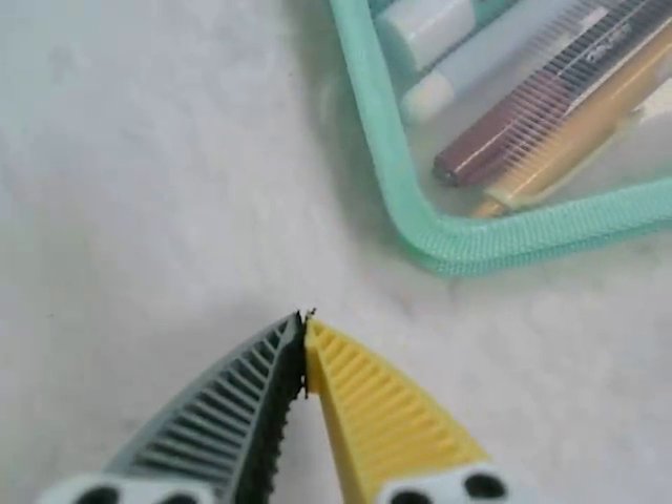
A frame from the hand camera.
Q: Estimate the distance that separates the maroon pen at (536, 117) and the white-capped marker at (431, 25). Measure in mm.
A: It comes to 42 mm.
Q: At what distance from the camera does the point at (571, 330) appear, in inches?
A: 5.4 in or so.
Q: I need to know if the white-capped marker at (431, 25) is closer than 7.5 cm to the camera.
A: No.
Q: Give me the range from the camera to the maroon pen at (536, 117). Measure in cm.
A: It's 13.9 cm away.
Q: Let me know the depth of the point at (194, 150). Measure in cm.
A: 15.6 cm from the camera.
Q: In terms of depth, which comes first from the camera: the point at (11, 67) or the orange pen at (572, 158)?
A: The orange pen at (572, 158) is in front.
